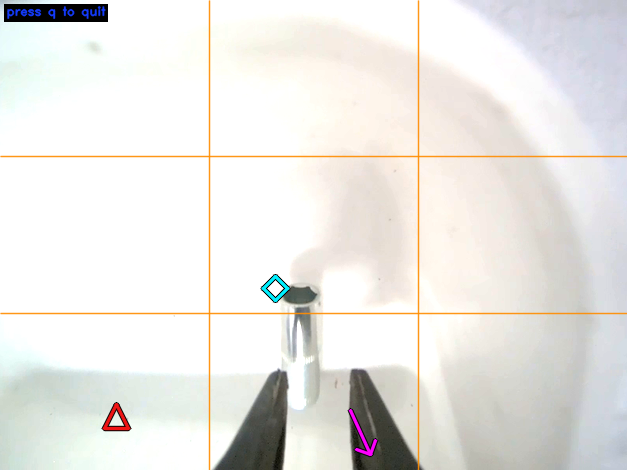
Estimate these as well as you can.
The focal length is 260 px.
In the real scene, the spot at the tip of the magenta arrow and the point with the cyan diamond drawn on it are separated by 0.064 meters, point to point.
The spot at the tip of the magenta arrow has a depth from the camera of 0.065 meters.
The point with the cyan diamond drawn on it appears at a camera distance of 0.113 meters.
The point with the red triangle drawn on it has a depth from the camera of 0.154 meters.
